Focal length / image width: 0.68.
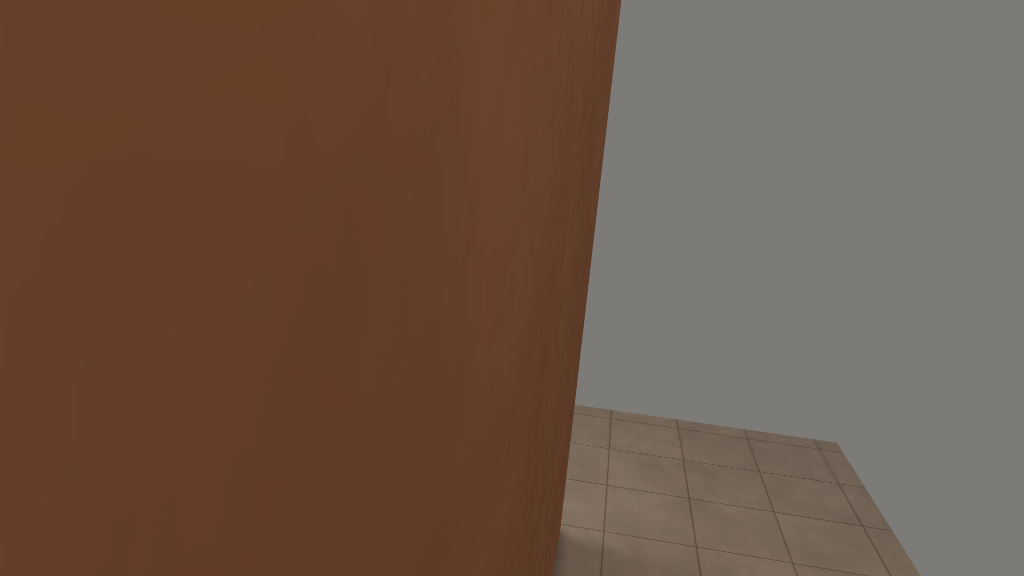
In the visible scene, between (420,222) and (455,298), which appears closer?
(420,222)

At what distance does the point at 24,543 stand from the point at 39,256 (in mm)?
35

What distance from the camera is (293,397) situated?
154 mm

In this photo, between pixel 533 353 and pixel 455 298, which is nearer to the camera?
pixel 455 298

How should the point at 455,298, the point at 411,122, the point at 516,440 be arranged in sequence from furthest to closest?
the point at 516,440, the point at 455,298, the point at 411,122

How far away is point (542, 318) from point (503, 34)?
0.421 metres

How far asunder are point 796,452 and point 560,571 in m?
1.414

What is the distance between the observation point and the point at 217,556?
0.130 meters

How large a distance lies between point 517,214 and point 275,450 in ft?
1.067

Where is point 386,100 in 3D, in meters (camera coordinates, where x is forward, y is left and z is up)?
(0.190, 0.034, 0.050)

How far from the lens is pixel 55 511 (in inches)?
3.50

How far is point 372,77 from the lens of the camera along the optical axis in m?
0.177

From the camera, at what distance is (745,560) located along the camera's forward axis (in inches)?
87.70

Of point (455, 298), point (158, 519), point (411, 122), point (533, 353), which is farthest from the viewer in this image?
point (533, 353)

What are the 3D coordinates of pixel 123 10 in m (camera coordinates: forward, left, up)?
(0.090, 0.050, 0.035)

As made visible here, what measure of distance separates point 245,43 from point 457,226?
175mm

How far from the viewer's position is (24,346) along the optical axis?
8.1 centimetres

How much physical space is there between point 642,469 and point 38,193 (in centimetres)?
281.9

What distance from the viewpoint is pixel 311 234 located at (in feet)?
0.503

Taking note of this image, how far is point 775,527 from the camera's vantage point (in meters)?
2.427

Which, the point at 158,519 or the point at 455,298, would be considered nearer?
the point at 158,519

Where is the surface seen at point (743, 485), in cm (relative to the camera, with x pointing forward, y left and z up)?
(269.3, -88.4, -75.5)

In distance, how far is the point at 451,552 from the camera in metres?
0.371
